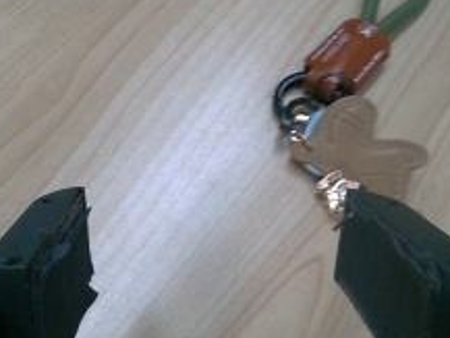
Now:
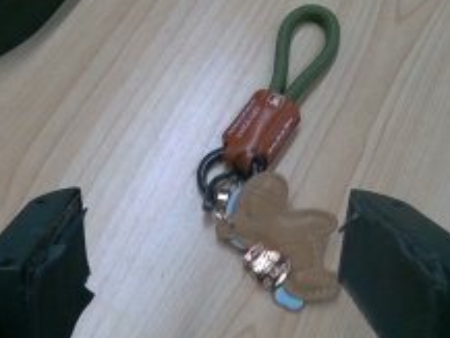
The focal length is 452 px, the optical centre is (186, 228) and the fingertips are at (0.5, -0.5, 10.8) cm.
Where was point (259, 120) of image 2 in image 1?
[347, 48]
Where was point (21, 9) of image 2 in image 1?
out of view
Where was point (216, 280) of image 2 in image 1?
[285, 204]
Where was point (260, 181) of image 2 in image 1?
[346, 105]
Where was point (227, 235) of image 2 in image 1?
[302, 158]
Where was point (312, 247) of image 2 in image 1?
[395, 181]
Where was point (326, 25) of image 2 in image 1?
out of view
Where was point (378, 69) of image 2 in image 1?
out of view
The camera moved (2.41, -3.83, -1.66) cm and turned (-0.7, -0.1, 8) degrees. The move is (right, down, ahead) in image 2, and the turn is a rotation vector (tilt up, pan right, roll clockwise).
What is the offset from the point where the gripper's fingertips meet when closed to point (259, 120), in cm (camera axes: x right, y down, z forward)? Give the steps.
Same point in image 1: (347, 48)
Lens distortion: small
With the camera's turn undone = (347, 48) rotated by (0.7, 0.1, -8) degrees = (322, 21)
Shift in y = 21 − 120 = -99 px
Pixels from centre = 21 − 228 = -207 px
Depth = (focal length × move down − pixels from centre × move ahead) / shift = (452 × (-3.83) − (-207) × (-1.66)) / (-99) = (-1731.16 − 343.62) / (-99) = -2074.78 / (-99) = 21.0 cm
Right of the camera = (x − centre x) × depth / focal length = (259 − 186) × 21.0 / 452 = 3.4 cm
Down from the camera = (y − centre y) × depth / focal length = (120 − 228) × 21.0 / 452 = -5.0 cm
From the fingertips = (right, down, depth) − fingertips = (3.4, -5.0, 21.0) − (0.5, -0.5, 10.8) = (2.9, -4.5, 10.2) cm
Between the fingers? no
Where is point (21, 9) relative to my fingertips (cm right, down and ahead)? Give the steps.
Same point in image 1: out of view, so can't triangulate
Estimated depth ≈ 22.1 cm
Right of the camera ≈ -8.2 cm
Down from the camera ≈ -10.8 cm
From the fingertips = (right, down, depth) − fingertips = (-8.2, -10.8, 22.1) − (0.5, -0.5, 10.8) = (-8.7, -10.3, 11.3) cm
Between the fingers? no
